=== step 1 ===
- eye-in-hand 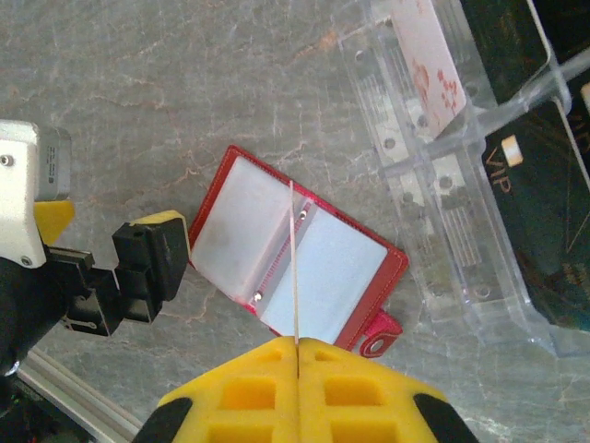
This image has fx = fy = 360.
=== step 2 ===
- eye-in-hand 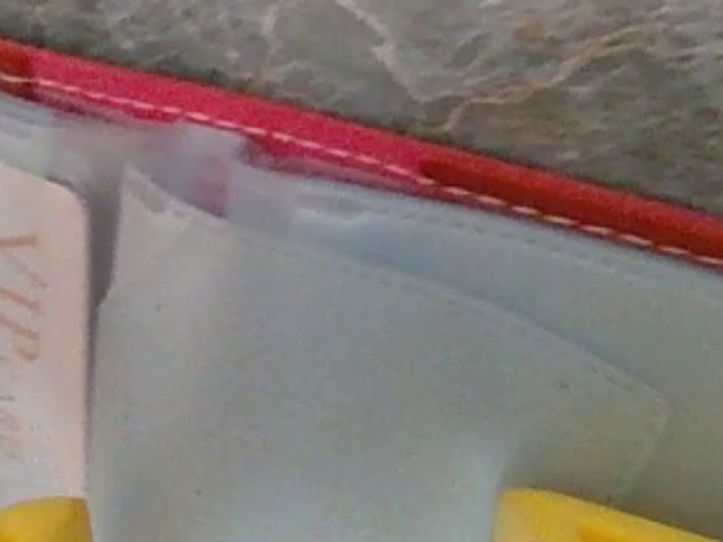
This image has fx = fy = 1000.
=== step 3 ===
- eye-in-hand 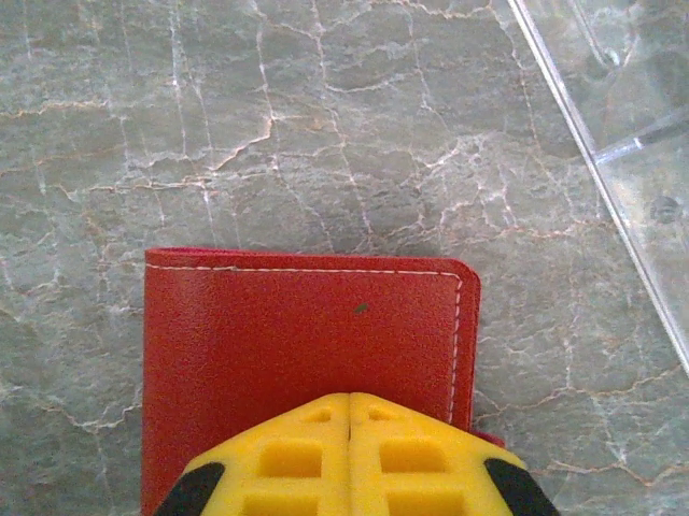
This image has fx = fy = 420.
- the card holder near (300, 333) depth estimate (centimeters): 9
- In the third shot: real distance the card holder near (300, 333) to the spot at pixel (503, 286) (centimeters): 5
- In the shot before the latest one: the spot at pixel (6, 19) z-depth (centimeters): 11
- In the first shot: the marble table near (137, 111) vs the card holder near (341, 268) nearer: card holder
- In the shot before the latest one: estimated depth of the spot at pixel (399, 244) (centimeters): 9
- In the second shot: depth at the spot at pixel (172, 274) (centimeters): 10
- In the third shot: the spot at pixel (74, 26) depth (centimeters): 10
